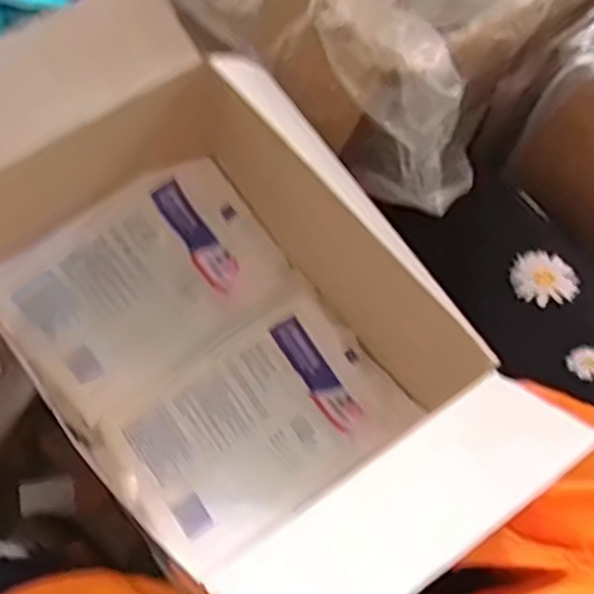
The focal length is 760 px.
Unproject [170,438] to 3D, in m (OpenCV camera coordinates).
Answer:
(-0.082, 0.092, 0.489)

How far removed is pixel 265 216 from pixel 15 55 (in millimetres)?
241

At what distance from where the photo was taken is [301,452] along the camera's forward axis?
48.6 centimetres

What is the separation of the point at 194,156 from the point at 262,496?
247 millimetres

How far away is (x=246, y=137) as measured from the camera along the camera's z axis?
0.502 m

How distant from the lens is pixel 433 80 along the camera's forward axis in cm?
54.4

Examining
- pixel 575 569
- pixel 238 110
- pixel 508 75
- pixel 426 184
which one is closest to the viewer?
pixel 575 569

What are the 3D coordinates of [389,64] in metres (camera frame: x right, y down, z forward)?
(0.067, -0.170, 0.567)

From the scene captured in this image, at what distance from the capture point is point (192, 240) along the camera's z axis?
55.1 centimetres

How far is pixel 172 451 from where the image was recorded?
1.595 ft

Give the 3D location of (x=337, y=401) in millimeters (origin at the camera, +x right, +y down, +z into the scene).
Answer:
(27, 70, 508)

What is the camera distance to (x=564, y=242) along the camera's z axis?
0.565 meters

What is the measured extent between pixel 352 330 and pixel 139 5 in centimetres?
31.4

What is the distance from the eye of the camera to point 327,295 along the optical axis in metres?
0.534

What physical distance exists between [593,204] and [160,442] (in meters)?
0.385

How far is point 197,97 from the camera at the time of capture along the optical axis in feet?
1.727

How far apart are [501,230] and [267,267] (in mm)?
172

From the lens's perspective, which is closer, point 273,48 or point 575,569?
point 575,569

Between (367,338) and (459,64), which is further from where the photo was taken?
(459,64)

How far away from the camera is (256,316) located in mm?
531

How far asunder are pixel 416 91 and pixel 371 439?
251mm

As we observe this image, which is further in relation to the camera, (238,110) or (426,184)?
(426,184)

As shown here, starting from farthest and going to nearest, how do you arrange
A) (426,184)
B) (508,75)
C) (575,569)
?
(508,75)
(426,184)
(575,569)
